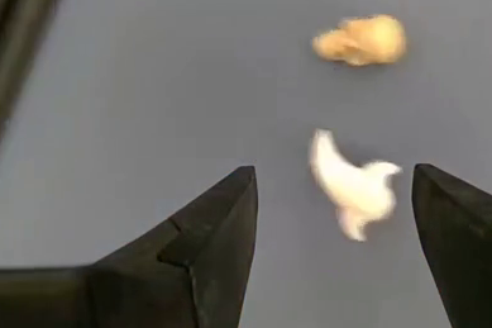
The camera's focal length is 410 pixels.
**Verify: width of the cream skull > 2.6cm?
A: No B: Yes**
A

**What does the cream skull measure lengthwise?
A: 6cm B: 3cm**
B

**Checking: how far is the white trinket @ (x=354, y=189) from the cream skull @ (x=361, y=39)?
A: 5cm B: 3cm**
A

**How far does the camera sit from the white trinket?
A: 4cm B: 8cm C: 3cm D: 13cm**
D

